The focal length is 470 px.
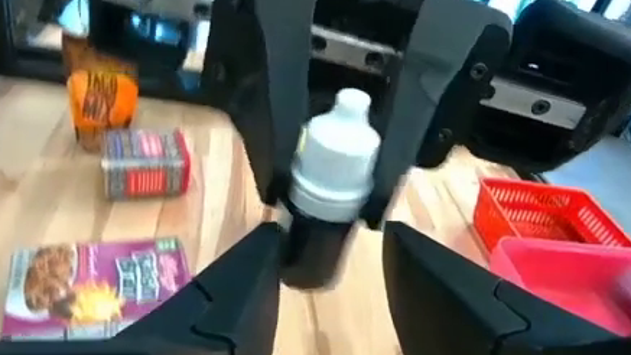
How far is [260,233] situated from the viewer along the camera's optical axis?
9.8 centimetres

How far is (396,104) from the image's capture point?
0.11 meters

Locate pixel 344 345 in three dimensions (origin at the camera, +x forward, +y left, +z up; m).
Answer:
(0.391, -0.023, -0.139)

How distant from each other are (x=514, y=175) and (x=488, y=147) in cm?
58.0

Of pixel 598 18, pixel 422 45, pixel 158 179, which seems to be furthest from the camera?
pixel 158 179

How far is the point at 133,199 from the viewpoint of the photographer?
0.46 m

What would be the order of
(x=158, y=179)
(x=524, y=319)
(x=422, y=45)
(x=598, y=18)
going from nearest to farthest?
(x=524, y=319), (x=422, y=45), (x=598, y=18), (x=158, y=179)

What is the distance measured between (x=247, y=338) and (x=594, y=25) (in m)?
0.14

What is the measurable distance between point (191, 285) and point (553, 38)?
142mm

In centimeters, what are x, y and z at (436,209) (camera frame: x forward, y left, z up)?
(58.4, -14.8, -3.9)

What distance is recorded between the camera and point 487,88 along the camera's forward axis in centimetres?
16.0

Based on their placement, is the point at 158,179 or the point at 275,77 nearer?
the point at 275,77

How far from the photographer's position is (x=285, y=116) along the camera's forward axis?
103mm

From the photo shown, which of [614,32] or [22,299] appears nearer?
[614,32]

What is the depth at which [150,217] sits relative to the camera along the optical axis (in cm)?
45.2

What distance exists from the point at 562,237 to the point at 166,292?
48.2 cm

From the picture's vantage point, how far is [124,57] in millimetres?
171

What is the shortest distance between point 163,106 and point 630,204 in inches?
104.36

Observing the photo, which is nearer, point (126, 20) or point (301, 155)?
point (301, 155)

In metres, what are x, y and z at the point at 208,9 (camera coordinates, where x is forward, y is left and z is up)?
(0.154, 0.036, 0.056)

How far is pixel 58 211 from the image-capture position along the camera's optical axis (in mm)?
426

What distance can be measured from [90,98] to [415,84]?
0.46m

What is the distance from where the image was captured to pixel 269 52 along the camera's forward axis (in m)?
0.12
